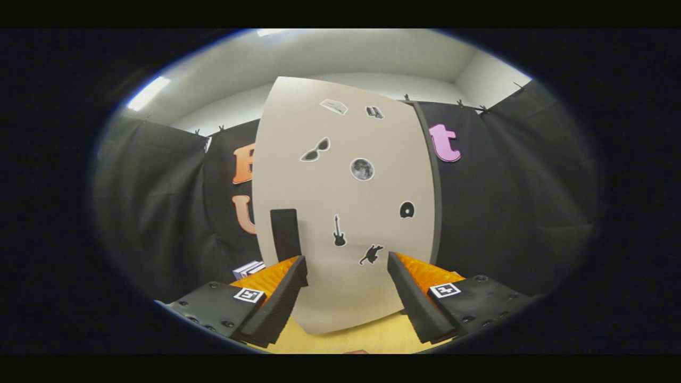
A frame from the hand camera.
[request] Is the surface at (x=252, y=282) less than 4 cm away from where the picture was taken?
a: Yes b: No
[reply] b
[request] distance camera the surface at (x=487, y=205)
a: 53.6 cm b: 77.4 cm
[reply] b
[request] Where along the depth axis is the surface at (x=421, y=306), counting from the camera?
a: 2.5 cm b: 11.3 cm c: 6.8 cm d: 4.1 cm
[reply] c
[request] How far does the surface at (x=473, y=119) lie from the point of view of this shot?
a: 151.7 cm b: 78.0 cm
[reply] b
